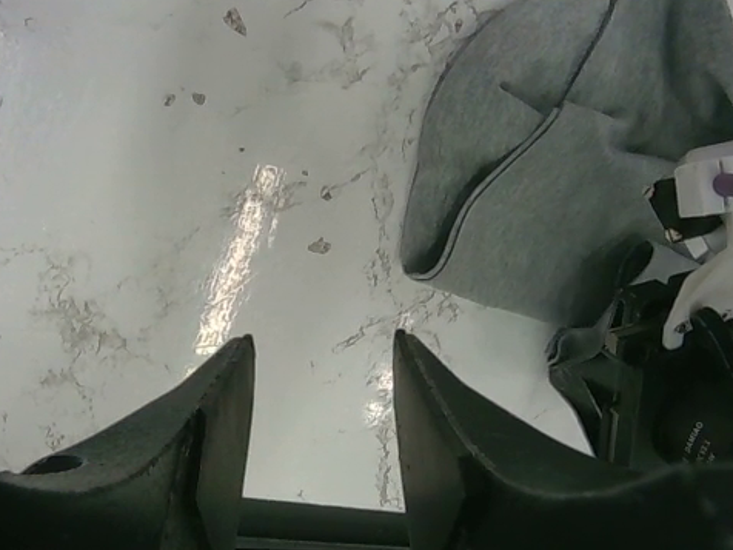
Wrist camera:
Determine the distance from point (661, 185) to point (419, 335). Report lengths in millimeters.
138 mm
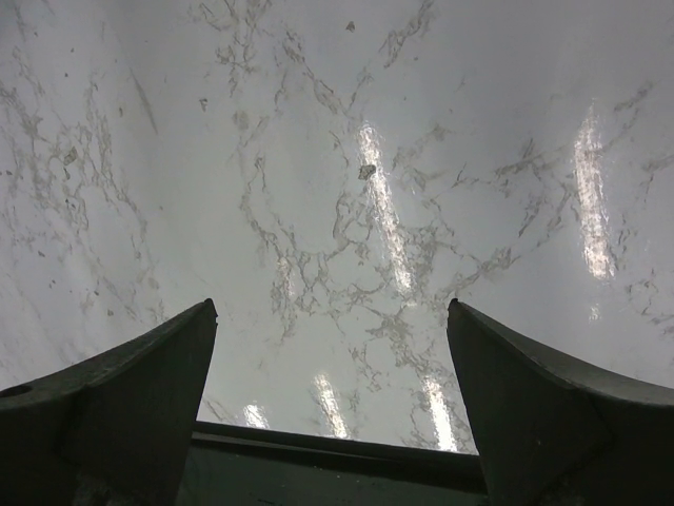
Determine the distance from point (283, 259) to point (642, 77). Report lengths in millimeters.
237 mm
